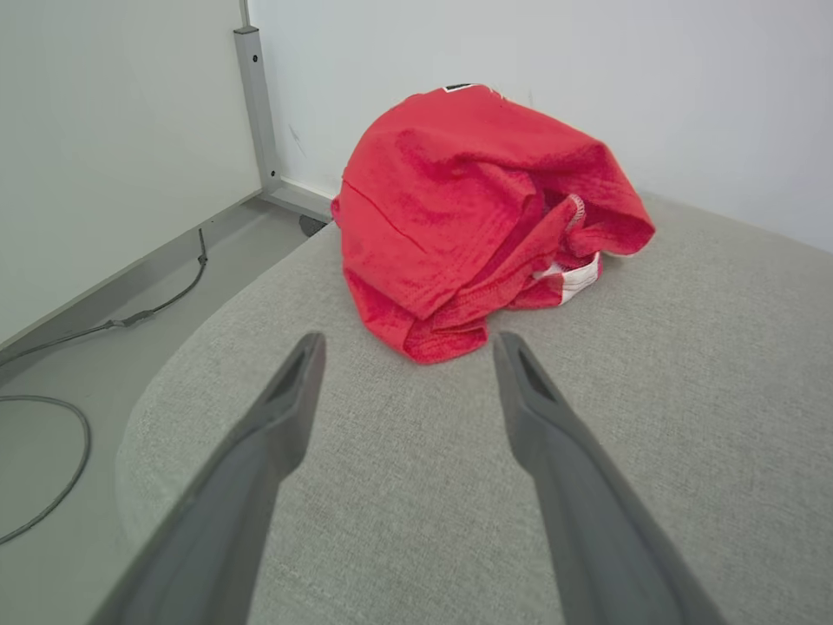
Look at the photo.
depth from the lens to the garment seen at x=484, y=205 It's 270 mm away.
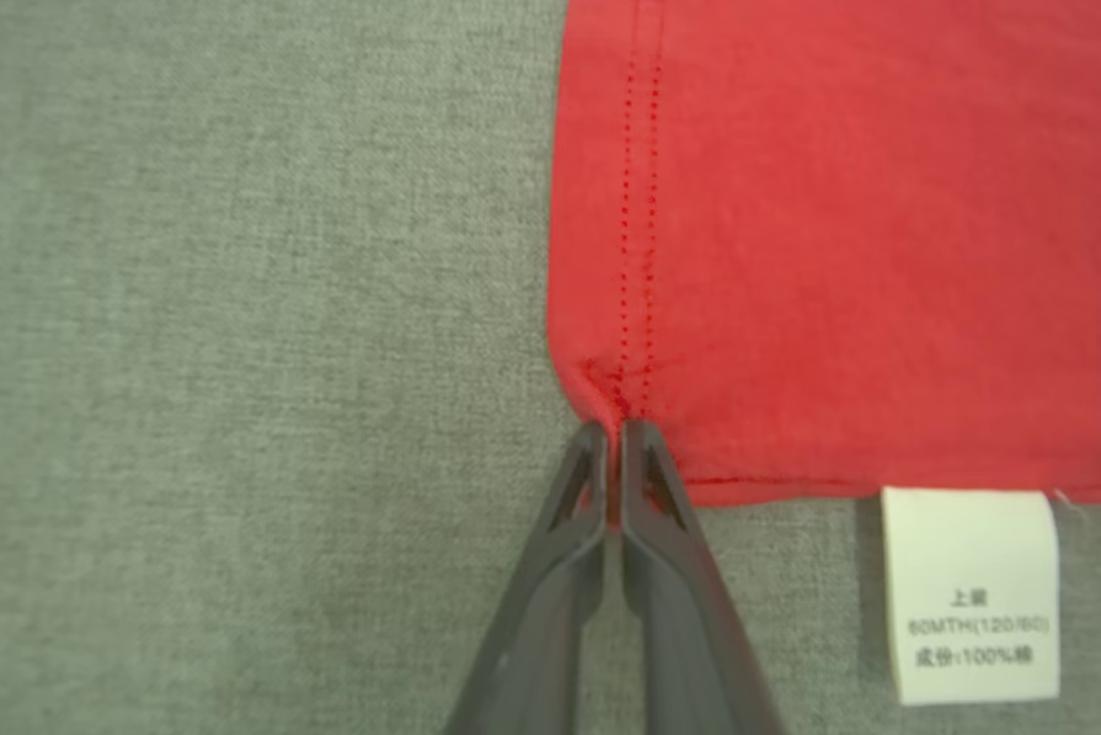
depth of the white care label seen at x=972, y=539 It's 92 mm away.
